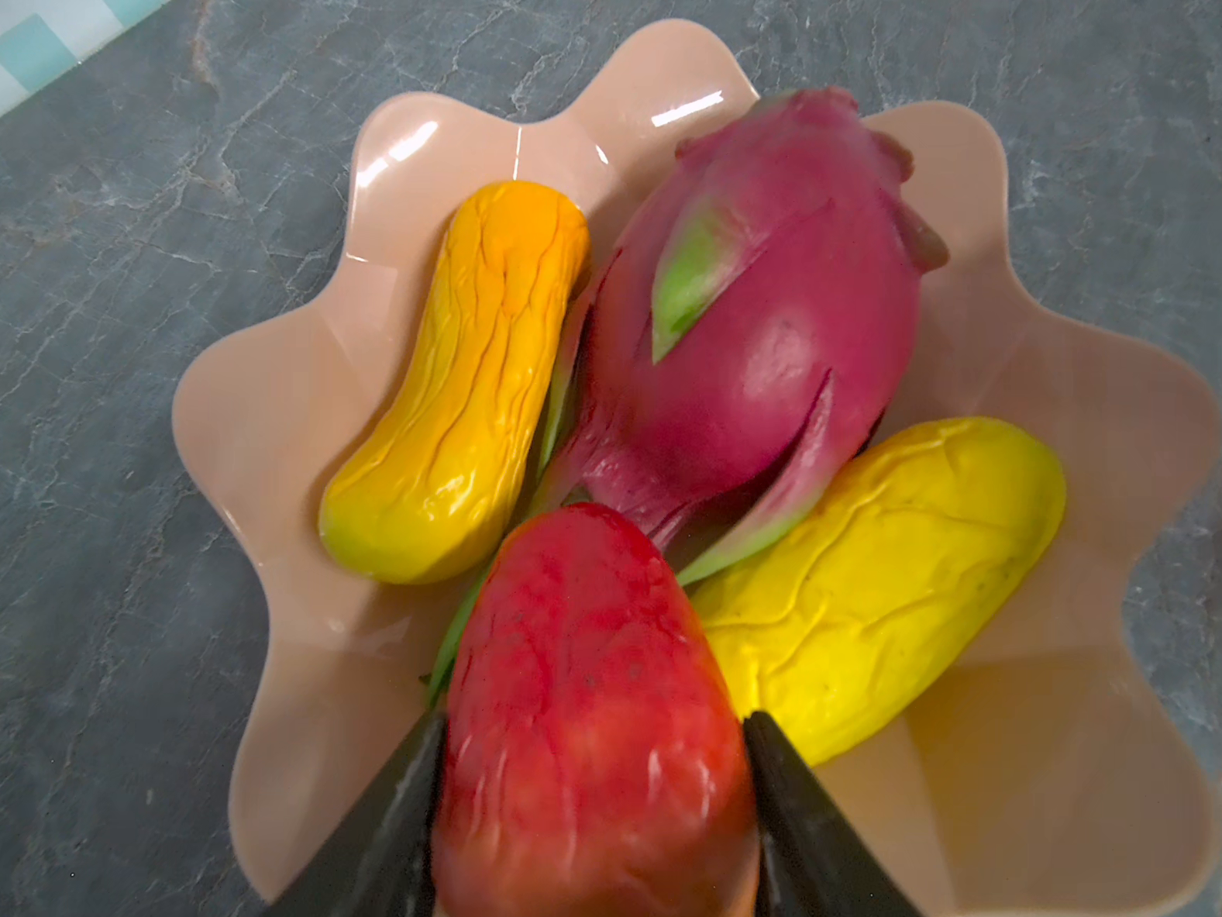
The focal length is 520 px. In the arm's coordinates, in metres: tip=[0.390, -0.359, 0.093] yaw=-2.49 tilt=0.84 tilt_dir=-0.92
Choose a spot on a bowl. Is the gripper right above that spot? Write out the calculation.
Bowl: at (1027, 799)
Spot straight below the gripper: (584, 751)
Offset right in the image ≈ 0.100 m
Offset up in the image ≈ -0.014 m
Image right, in the arm's axes = (cos(yaw), sin(yaw)) = (cos(-2.49), sin(-2.49)) = (-0.795, -0.606)
Image up, in the arm's axes = (-sin(yaw), cos(yaw)) = (0.606, -0.795)
Move = offset right · image right + offset up · image up = 0.100 · (-0.795, -0.606) + (-0.014) · (0.606, -0.795) = (-0.088, -0.049) m
Target = tip + move = (0.390, -0.359) + (-0.088, -0.049) = (0.302, -0.408) m
Length of the move = √((-0.088)² + (-0.049)²) = 0.101 m
Lined up (within 0.02 m)? 0.101 ≥ 0.02, so no
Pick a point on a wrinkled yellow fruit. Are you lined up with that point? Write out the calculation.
Wrinkled yellow fruit: at (847, 615)
Spot straight below the gripper: (584, 751)
Offset right in the image ≈ 0.059 m
Offset up in the image ≈ 0.023 m
Image right, in the arm's axes = (cos(yaw), sin(yaw)) = (cos(-2.49), sin(-2.49)) = (-0.795, -0.606)
Image up, in the arm's axes = (-sin(yaw), cos(yaw)) = (0.606, -0.795)
Move = offset right · image right + offset up · image up = 0.059 · (-0.795, -0.606) + 0.023 · (0.606, -0.795) = (-0.033, -0.054) m
Target = tip + move = (0.390, -0.359) + (-0.033, -0.054) = (0.357, -0.413) m
Length of the move = √((-0.033)² + (-0.054)²) = 0.063 m
Lined up (within 0.02 m)? 0.063 ≥ 0.02, so no
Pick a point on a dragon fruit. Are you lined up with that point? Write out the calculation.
Dragon fruit: at (744, 315)
Spot straight below the gripper: (584, 751)
Offset right in the image ≈ 0.037 m
Offset up in the image ≈ 0.083 m
Image right, in the arm's axes = (cos(yaw), sin(yaw)) = (cos(-2.49), sin(-2.49)) = (-0.795, -0.606)
Image up, in the arm's axes = (-sin(yaw), cos(yaw)) = (0.606, -0.795)
Move = offset right · image right + offset up · image up = 0.037 · (-0.795, -0.606) + 0.083 · (0.606, -0.795) = (0.021, -0.088) m
Target = tip + move = (0.390, -0.359) + (0.021, -0.088) = (0.411, -0.447) m
Length of the move = √(0.021² + (-0.088)²) = 0.090 m
Lined up (within 0.02 m)? 0.090 ≥ 0.02, so no
